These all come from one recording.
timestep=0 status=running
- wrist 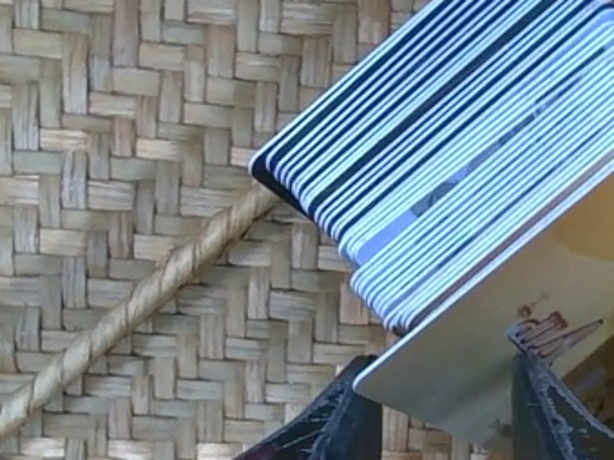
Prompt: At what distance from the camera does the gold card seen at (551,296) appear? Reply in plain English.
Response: The gold card seen at (551,296) has a depth from the camera of 5.0 inches.

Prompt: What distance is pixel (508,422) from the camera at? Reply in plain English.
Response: The depth of pixel (508,422) is 6.2 inches.

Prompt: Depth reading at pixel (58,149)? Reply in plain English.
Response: The z-distance from the camera to pixel (58,149) is 7.6 inches.

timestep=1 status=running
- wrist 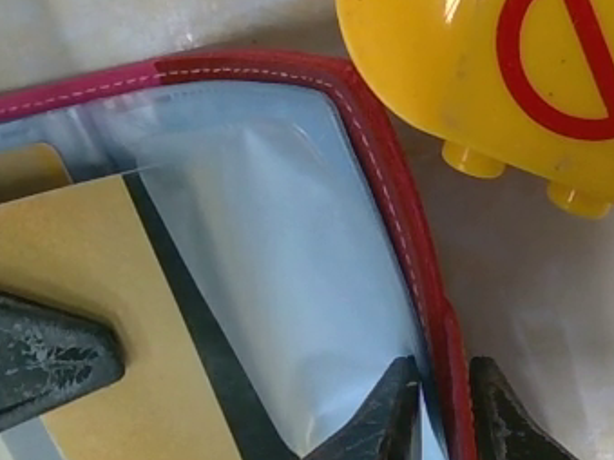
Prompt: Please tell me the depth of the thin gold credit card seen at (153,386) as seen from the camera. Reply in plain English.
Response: The distance between the lens and the thin gold credit card seen at (153,386) is 6.8 inches.

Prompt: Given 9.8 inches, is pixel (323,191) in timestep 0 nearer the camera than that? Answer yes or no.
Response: yes

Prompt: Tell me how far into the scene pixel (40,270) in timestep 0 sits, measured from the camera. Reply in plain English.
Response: The estimated depth of pixel (40,270) in timestep 0 from the camera is 7.7 inches.

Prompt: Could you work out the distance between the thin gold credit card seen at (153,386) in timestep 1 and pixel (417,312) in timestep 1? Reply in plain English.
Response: The real-world distance between the thin gold credit card seen at (153,386) in timestep 1 and pixel (417,312) in timestep 1 is approximately 2.4 inches.

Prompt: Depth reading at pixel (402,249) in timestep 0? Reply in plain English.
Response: The estimated depth of pixel (402,249) in timestep 0 from the camera is 4.5 inches.

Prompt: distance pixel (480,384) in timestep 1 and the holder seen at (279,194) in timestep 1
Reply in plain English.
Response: A string stretched from pixel (480,384) in timestep 1 to the holder seen at (279,194) in timestep 1 would measure 2.0 inches.

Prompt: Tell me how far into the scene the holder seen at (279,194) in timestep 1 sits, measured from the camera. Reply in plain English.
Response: The holder seen at (279,194) in timestep 1 is at a depth of 5.8 inches.

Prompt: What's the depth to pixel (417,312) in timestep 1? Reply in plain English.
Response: In camera coordinates, pixel (417,312) in timestep 1 has a depth of 5.6 inches.

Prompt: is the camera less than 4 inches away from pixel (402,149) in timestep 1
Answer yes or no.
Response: no

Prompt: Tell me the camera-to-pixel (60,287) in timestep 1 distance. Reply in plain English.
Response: In camera coordinates, pixel (60,287) in timestep 1 has a depth of 6.5 inches.

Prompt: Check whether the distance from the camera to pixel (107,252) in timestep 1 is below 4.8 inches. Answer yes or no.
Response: no

